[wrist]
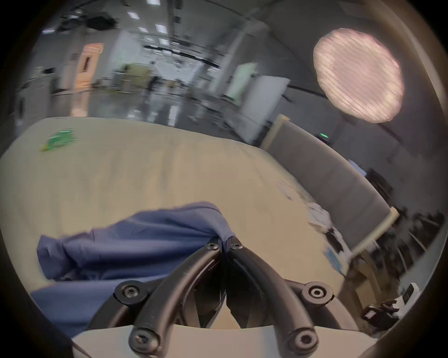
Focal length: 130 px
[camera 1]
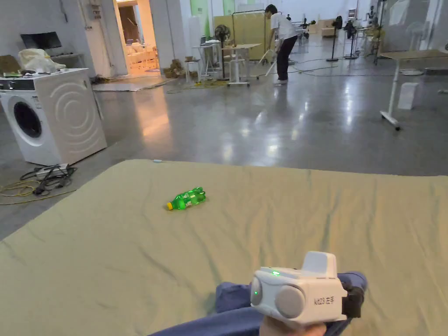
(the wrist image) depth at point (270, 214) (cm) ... 46.8
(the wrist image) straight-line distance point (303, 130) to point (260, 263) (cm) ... 108.2
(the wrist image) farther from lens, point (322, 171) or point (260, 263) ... point (322, 171)
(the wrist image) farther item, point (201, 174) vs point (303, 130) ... point (303, 130)
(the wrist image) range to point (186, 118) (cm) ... 297.1
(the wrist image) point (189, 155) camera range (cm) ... 56.3
